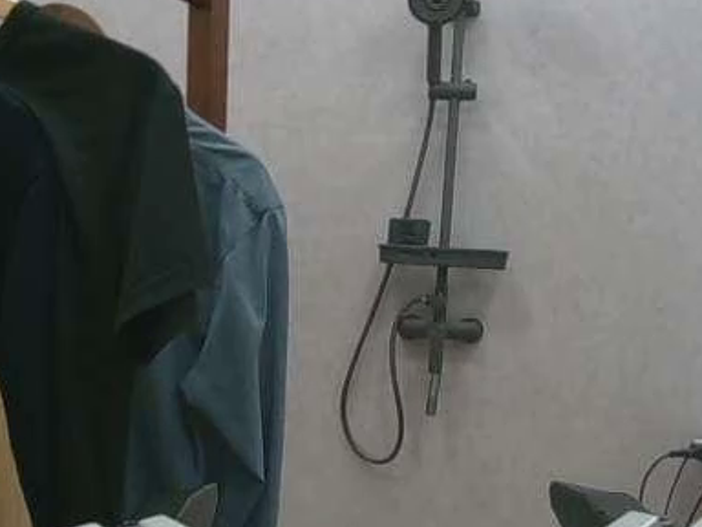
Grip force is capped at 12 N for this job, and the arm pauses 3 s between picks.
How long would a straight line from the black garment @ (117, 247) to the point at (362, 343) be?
Measured point to point, the black garment @ (117, 247) and the point at (362, 343) are 1.18m apart.

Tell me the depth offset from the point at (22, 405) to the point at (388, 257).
The distance from the camera to the point at (388, 257) exceeds that to the point at (22, 405) by 1.03m.

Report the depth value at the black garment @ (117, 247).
The distance between the lens and the black garment @ (117, 247) is 0.56m.

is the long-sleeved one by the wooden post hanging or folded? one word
Hanging

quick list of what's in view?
Some dark and blue clothes, a brown wooden post, a shower set with a hose and small shelf on a pale wall, a few dark cables, and the gripper tips at the bottom edge.

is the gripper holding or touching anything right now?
No, the gripper doesn't appear to be holding or touching anything.

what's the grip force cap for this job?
The grip force cap is 12 N.

